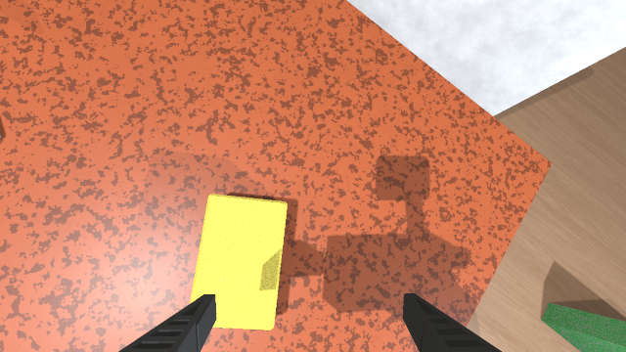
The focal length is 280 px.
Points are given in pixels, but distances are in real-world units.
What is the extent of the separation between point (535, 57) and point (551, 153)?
107.3 centimetres

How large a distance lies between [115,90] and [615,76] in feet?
6.913

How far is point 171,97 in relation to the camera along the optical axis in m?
0.270

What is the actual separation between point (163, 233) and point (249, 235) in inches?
3.25

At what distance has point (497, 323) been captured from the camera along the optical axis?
1.055 meters

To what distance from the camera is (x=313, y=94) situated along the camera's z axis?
293 mm

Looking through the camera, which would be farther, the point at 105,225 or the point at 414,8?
the point at 414,8

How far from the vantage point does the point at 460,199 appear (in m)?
0.294

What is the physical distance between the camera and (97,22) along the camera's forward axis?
274mm

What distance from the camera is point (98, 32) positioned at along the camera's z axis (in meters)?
0.272

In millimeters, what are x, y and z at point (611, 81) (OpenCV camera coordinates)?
(1501, -474, 1395)

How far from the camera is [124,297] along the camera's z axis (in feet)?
0.755

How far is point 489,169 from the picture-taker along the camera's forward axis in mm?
307

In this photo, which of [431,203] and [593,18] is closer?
[431,203]

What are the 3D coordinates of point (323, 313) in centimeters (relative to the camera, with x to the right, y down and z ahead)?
(0.9, 12.4, 25.1)

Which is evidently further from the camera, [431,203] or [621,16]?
[621,16]

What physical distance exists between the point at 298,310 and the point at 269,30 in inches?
11.21
